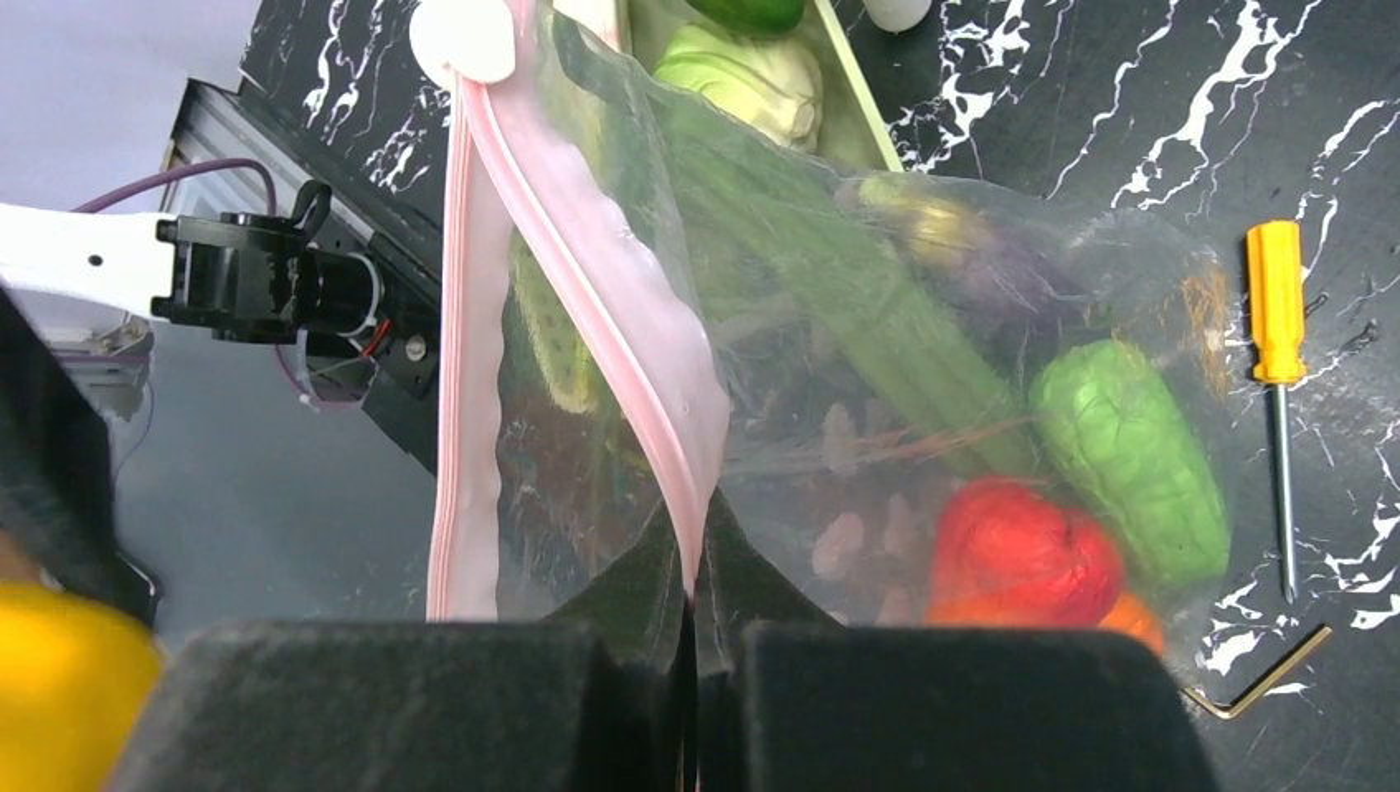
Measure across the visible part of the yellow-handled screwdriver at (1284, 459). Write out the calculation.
True size ≈ 16.4 cm
Edge pixels: (1273, 222), (1292, 602)
Apparent size = √((1292 − 1273)² + (602 − 222)²) = 380 px
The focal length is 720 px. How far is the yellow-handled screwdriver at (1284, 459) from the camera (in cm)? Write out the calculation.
Depth = focal length × true size / apparent size = 720 × 16.4 / 380 = 31.1 cm
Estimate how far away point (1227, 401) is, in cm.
31.8
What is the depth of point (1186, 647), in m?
0.33
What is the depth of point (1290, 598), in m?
0.31
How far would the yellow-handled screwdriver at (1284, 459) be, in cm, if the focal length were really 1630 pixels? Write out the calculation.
Depth = focal length × true size / apparent size = 1630 × 16.4 / 380 = 70.3 cm
